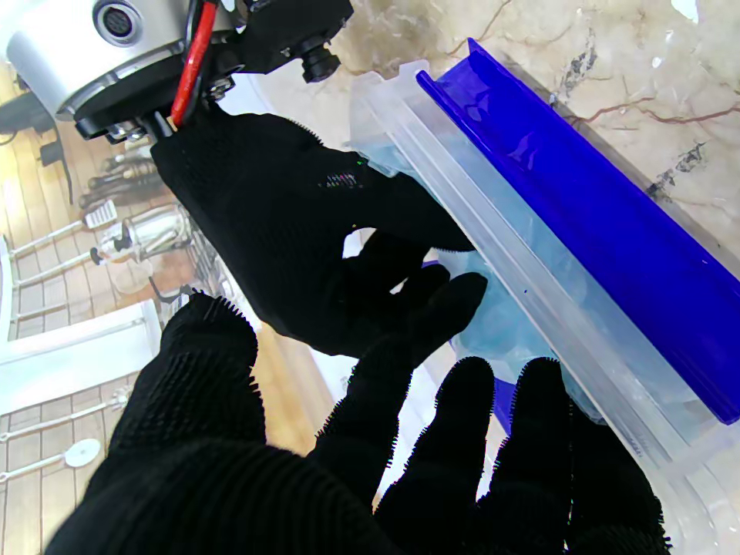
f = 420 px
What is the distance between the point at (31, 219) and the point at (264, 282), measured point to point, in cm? 68.9 cm
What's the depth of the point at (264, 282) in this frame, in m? 0.168 m
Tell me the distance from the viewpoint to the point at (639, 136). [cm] 13.9 cm
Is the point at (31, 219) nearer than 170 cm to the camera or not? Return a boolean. true
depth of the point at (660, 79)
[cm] 12.6 cm
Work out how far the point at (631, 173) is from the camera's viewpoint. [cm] 14.7 cm
